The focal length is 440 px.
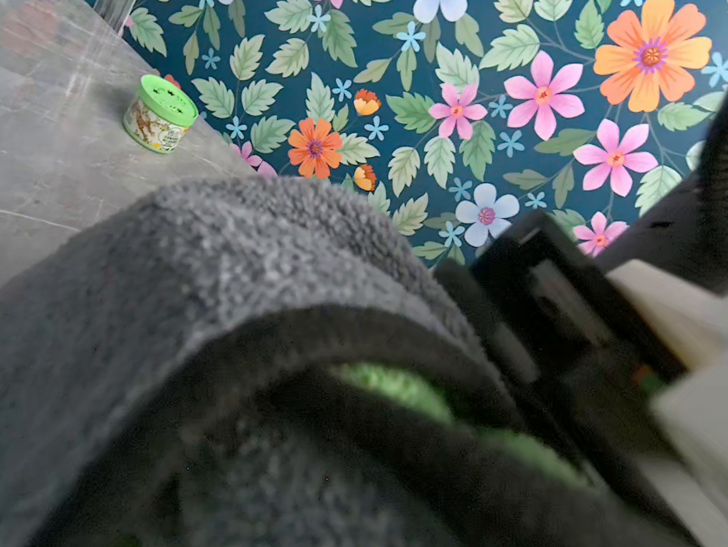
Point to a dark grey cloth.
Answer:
(174, 339)

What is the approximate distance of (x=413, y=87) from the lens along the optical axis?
62.0 cm

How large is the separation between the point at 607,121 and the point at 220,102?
0.552 metres

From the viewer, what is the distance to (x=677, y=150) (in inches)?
23.03

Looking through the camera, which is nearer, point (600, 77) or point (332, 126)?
point (600, 77)

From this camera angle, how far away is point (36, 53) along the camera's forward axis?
44.2 centimetres

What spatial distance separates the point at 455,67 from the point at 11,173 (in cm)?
51.7

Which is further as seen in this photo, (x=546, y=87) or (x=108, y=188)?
(x=546, y=87)

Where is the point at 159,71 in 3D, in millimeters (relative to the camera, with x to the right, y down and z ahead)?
(-324, -299, 674)

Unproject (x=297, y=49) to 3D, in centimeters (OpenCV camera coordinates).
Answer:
(-9.9, -30.6, 63.1)

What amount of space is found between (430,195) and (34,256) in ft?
1.641

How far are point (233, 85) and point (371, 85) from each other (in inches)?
8.44

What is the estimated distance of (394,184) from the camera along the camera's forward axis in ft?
2.192

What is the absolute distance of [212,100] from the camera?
67.3 cm

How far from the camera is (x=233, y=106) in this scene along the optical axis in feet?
2.201

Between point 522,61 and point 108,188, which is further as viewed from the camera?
point 522,61

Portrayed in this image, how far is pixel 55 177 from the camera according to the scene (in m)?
0.357

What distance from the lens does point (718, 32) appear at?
534 millimetres
